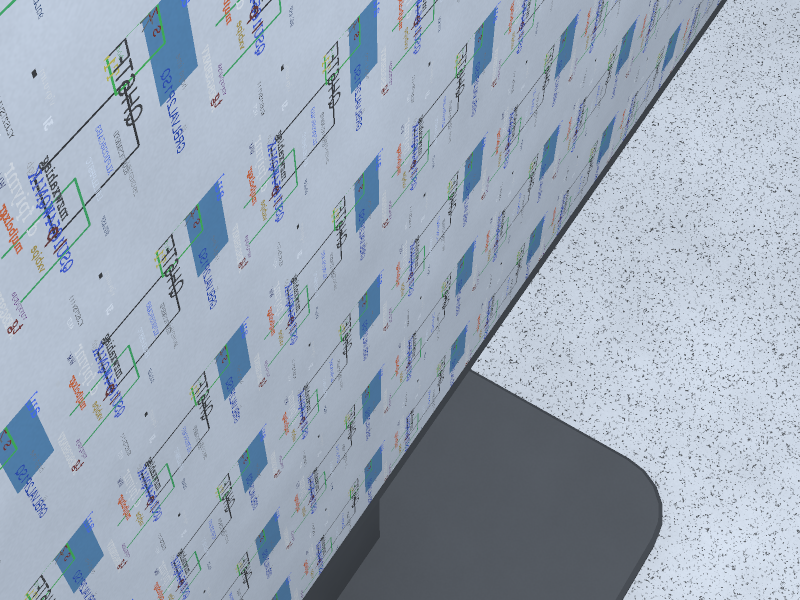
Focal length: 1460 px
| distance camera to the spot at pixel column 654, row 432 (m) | 0.599 |
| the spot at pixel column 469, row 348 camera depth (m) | 0.494 |
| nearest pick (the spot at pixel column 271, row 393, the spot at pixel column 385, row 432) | spot at pixel column 271, row 393 |
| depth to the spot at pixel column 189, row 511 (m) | 0.326 |
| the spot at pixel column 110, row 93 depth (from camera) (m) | 0.209 |
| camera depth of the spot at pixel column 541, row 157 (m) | 0.452 |
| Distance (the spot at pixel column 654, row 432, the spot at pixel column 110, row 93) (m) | 0.424 |
